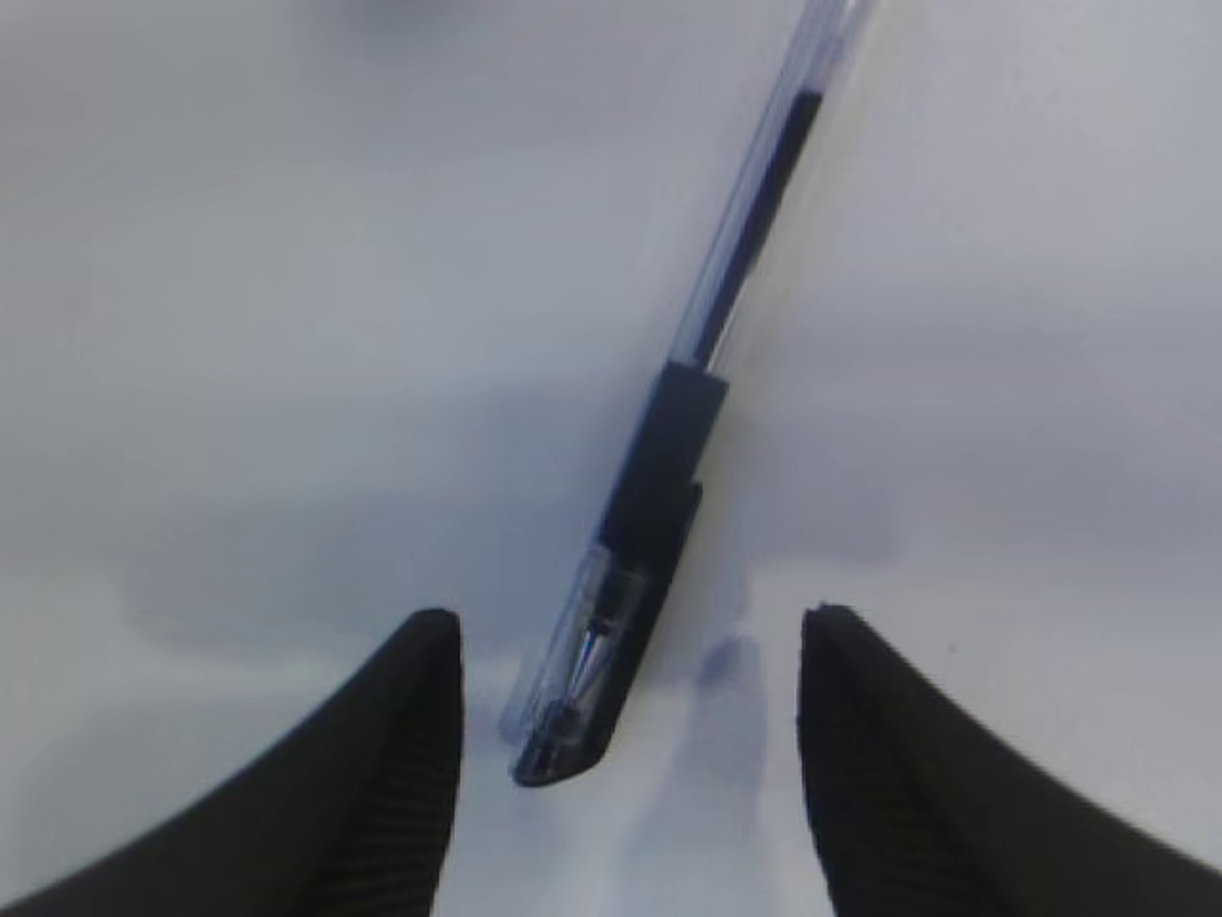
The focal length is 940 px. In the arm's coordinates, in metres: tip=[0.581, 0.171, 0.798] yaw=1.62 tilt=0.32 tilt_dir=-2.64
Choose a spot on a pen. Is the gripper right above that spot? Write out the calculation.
Pen: pixel (625, 574)
Spot straight below the gripper: (647, 626)
Gap right in the picture: about -0.004 m
Gap up in the picture: about 0.008 m
Picture right, in the arm's axes = (cos(yaw), sin(yaw)) = (cos(1.62), sin(1.62)) = (-0.049, 0.999)
Picture up, in the arm's axes = (-sin(yaw), cos(yaw)) = (-0.999, -0.049)
Move = gap right * picture right + gap up * picture up = -0.004 * (-0.049, 0.999) + 0.008 * (-0.999, -0.049) = (-0.008, -0.004) m
Goal = tip + move = (0.581, 0.171) + (-0.008, -0.004) = (0.573, 0.167) m
Length of the move = sqrt((-0.008)^2 + (-0.004)^2) = 0.009 m
Lined up (within 0.02 m)? 0.009 < 0.02, so yes
